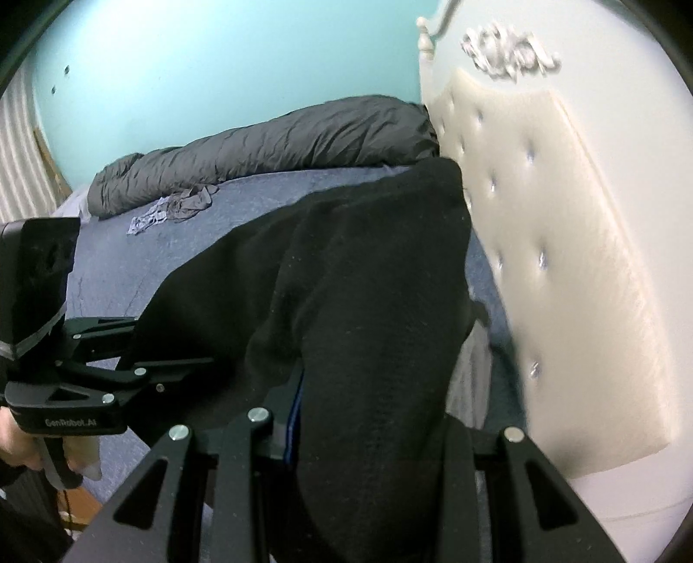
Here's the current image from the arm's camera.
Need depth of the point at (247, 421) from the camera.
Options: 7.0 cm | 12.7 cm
7.0 cm
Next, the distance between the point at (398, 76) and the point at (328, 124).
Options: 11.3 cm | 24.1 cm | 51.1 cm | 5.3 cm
51.1 cm
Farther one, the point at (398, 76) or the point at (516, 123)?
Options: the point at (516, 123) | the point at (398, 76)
the point at (398, 76)
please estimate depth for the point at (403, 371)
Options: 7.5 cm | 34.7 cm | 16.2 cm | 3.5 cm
7.5 cm
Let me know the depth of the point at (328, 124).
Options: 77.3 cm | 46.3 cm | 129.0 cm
77.3 cm
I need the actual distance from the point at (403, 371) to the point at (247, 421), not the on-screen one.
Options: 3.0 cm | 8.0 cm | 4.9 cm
4.9 cm
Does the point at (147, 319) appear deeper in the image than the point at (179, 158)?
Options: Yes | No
No
